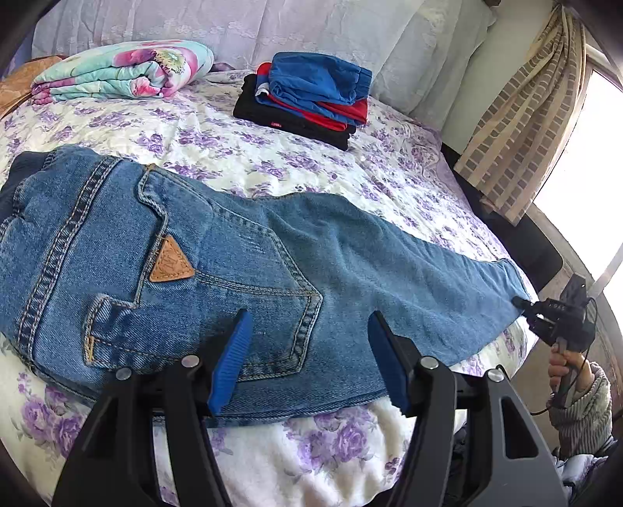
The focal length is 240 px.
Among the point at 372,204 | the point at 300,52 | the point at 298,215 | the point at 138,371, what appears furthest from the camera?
the point at 300,52

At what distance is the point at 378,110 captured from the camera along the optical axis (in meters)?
0.753

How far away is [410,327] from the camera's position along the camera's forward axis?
15.3 cm

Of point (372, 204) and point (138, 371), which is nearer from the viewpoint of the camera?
point (138, 371)

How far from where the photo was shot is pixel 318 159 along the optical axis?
382mm

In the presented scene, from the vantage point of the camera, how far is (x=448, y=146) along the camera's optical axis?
91.6 cm

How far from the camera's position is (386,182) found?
18.43 inches

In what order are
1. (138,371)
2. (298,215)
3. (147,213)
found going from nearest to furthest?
(138,371), (147,213), (298,215)

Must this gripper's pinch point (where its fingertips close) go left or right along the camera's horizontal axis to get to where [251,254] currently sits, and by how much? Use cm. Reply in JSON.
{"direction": "left", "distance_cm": 3.6}

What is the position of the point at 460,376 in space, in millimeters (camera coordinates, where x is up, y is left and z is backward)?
(-44, -56, -67)

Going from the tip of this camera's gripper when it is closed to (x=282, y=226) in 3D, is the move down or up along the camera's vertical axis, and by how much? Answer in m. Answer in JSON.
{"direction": "up", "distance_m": 0.057}

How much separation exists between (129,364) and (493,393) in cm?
13.2

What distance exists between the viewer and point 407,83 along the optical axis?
73.3 centimetres

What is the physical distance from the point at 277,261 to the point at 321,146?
0.370 meters

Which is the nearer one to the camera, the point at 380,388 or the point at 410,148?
the point at 380,388

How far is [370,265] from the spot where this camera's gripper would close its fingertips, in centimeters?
8.4

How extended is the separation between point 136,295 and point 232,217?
8.6 centimetres

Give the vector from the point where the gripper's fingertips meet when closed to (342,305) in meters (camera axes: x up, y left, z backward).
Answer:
(0.004, -0.021, -0.014)

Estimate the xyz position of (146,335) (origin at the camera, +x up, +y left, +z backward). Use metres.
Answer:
(-0.032, 0.066, -0.077)

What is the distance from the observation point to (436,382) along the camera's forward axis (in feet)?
0.200

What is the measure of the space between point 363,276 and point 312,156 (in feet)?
0.909

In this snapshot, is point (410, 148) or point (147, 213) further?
point (410, 148)

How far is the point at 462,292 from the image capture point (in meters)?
0.215

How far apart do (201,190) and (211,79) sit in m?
0.696

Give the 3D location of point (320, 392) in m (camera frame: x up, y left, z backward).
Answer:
(-0.062, -0.005, -0.097)

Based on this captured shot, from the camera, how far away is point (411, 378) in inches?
2.65

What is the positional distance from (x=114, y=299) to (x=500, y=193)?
3.526 ft
